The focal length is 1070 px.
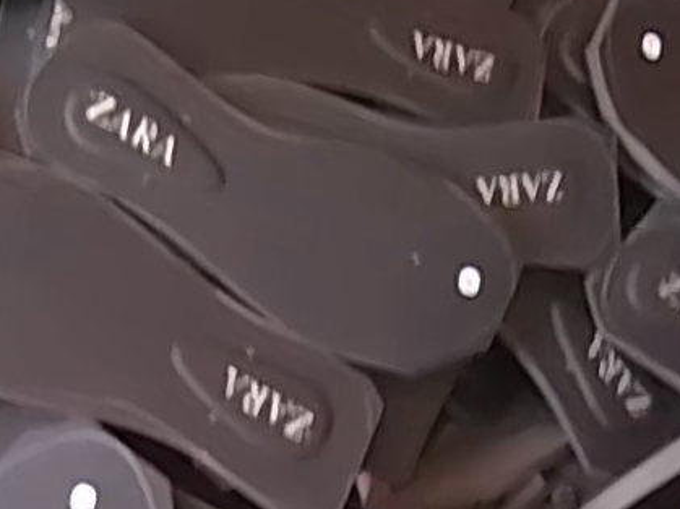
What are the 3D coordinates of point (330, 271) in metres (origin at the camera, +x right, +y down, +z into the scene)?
(-0.005, 0.008, 0.517)

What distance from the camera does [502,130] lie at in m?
0.552

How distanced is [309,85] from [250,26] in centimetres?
4.1

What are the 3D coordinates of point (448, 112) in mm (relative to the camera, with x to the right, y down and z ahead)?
(56, -73, 553)

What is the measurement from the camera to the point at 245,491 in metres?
0.493

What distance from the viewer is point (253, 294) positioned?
508 mm

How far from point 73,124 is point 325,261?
0.134 meters

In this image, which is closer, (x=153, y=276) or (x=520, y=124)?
(x=153, y=276)

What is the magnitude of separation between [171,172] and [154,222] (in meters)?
0.025

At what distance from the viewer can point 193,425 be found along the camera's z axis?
1.601 ft

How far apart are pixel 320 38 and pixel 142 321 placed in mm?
169

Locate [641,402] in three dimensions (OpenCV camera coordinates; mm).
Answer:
(157, 77, 559)

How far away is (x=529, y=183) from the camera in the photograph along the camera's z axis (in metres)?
0.547

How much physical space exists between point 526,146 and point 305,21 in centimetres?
12.9

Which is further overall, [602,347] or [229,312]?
[602,347]

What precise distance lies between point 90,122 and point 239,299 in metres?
0.107

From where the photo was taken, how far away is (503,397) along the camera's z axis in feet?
1.921

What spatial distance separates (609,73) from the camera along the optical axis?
567 millimetres

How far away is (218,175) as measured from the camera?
1.679 ft

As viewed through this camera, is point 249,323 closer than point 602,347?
Yes

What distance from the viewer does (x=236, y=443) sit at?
49.0 centimetres
